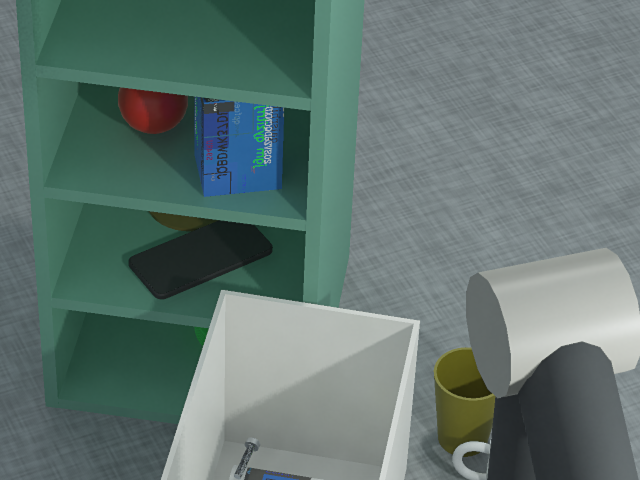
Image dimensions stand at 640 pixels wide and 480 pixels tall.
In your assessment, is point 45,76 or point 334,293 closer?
point 45,76

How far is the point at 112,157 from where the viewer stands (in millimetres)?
2194

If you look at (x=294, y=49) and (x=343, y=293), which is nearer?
(x=294, y=49)

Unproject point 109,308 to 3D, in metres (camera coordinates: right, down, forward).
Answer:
(-0.215, 0.070, 2.259)

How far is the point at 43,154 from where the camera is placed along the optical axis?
2139 mm

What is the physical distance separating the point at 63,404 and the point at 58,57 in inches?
18.19

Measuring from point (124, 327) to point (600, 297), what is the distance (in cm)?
102.2

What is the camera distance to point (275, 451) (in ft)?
7.662

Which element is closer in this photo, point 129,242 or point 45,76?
point 45,76

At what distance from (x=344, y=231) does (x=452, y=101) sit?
0.397 meters

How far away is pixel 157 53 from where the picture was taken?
6.806 ft

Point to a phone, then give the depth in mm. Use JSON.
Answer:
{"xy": [199, 257], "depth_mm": 2301}

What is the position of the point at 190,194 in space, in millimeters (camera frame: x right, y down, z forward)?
(-126, -44, 2158)

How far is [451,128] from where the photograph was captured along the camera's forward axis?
8.986 feet

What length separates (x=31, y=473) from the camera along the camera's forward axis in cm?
230.5

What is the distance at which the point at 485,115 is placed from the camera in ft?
9.054

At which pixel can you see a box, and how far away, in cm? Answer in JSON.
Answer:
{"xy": [238, 146], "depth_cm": 211.9}

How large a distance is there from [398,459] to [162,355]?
1.178 feet

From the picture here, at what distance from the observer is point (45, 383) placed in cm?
235.0
